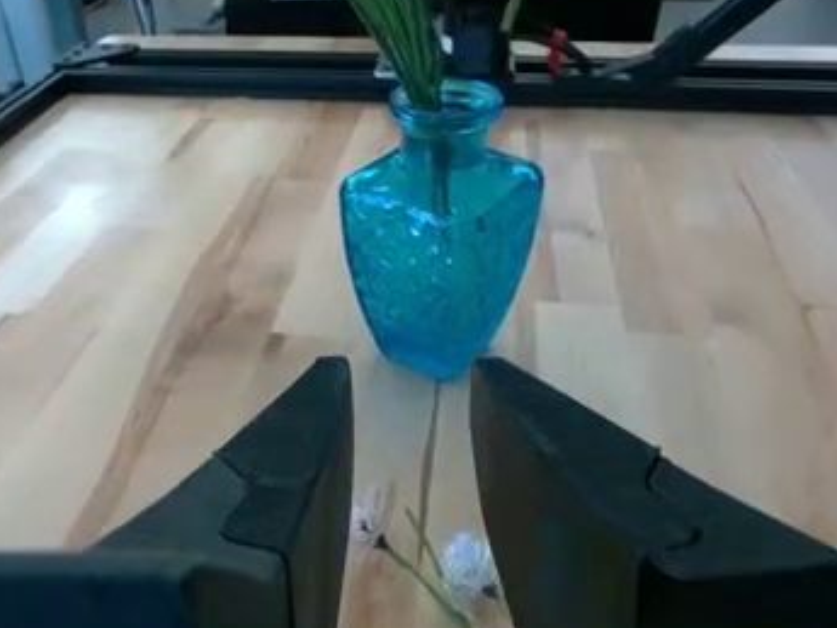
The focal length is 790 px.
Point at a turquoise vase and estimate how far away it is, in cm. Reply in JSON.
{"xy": [440, 204], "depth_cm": 31.8}
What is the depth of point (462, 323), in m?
0.34
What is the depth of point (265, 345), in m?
0.39
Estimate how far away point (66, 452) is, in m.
0.33
